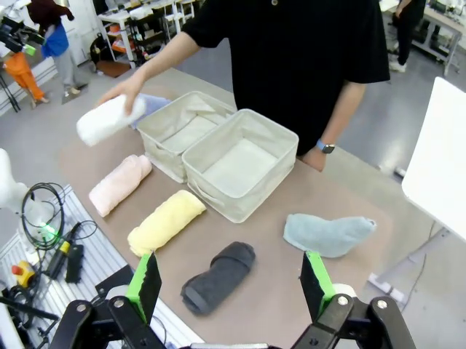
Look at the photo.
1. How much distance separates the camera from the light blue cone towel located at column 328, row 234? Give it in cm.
The light blue cone towel located at column 328, row 234 lies at roughly 57.7 cm from the camera.
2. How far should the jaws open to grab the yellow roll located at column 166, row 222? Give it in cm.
Measured across, the yellow roll located at column 166, row 222 comes to 8.7 cm.
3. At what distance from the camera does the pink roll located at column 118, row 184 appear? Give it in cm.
The pink roll located at column 118, row 184 sits 75.0 cm from the camera.
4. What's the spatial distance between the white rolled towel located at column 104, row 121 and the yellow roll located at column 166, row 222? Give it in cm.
A string stretched from the white rolled towel located at column 104, row 121 to the yellow roll located at column 166, row 222 would measure 31.8 cm.
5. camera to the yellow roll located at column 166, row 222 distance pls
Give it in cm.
From the viewpoint of this photo, the yellow roll located at column 166, row 222 is 66.5 cm away.
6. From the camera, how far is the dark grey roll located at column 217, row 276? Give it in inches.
From where the picture was taken, the dark grey roll located at column 217, row 276 is about 22.4 in away.
